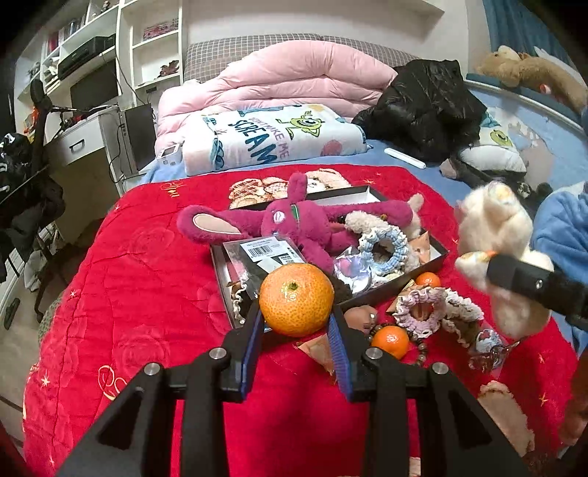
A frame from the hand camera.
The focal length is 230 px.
Prompt: Report the depth value at the spot at pixel column 471, row 215. Report lengths in centimetres. A rough figure will do. Just the number.
Response: 10

Prompt: Which would the camera see as farther away: the spot at pixel column 114, row 261 or the spot at pixel column 382, row 182?
Response: spot at pixel column 382, row 182

Prompt: Would you say the tangerine at column 296, row 299 lies more than 5.6 centimetres from where the camera is? True or false?
Response: true

Prompt: Find a red blanket and give the pixel.
Response: column 147, row 293

